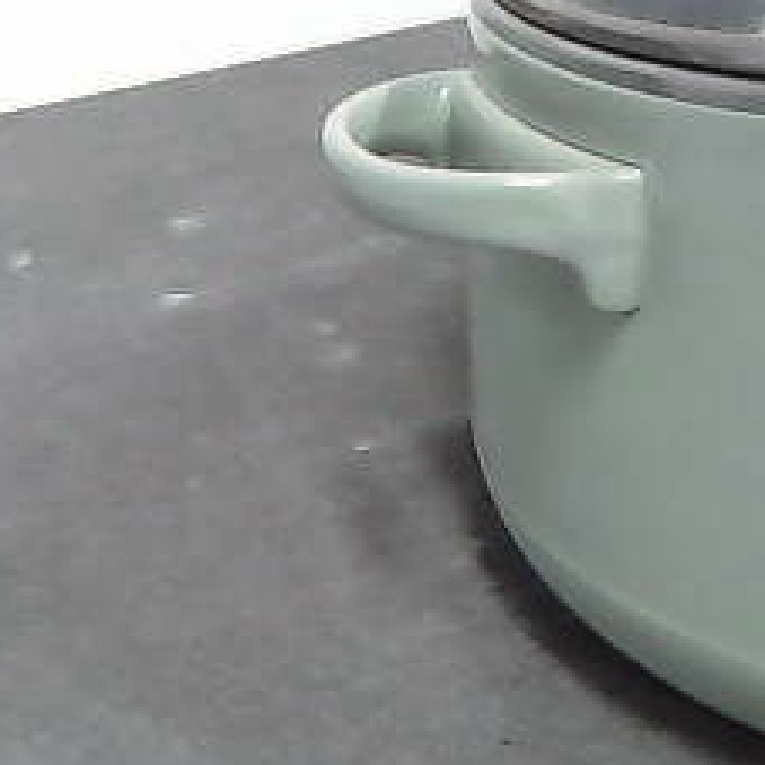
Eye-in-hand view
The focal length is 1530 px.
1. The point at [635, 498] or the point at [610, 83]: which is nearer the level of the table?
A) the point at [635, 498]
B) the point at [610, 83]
A)
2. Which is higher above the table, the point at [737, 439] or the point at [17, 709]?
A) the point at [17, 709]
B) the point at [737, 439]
B)
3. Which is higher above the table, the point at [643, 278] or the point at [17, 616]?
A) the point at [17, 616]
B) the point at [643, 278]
B)
